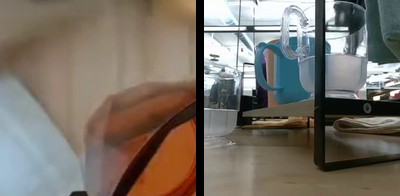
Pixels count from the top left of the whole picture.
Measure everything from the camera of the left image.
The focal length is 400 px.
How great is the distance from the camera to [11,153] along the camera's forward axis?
28.1cm

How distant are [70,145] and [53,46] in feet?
0.256

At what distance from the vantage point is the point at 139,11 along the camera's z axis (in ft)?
1.057

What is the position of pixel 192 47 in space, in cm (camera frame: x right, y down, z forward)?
(7.3, -3.9, 32.5)

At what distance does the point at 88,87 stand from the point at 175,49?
7.5 centimetres

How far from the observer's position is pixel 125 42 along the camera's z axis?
1.050 ft

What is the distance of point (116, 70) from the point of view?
31.8 cm

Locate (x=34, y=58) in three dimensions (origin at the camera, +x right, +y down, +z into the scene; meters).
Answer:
(-0.050, -0.030, 0.311)

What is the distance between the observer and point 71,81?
31.3cm

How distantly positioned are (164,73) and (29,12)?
0.117 m

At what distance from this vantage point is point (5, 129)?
11.06 inches

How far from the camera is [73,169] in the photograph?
28.8 centimetres

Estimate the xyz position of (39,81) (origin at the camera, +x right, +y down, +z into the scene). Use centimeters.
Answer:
(-4.6, -1.2, 31.0)

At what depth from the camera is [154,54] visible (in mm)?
322

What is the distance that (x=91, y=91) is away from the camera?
31.5cm
